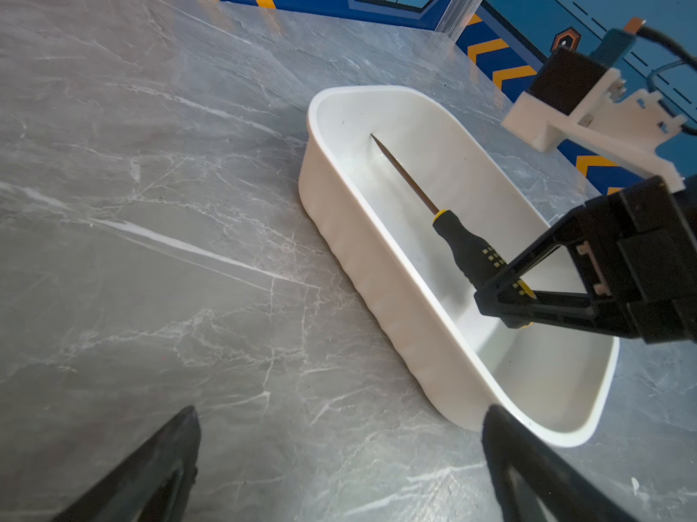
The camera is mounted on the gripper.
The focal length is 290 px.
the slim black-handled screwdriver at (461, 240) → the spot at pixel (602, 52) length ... 12.6 cm.
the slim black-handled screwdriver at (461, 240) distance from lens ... 22.5 cm.
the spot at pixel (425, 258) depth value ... 26.2 cm.
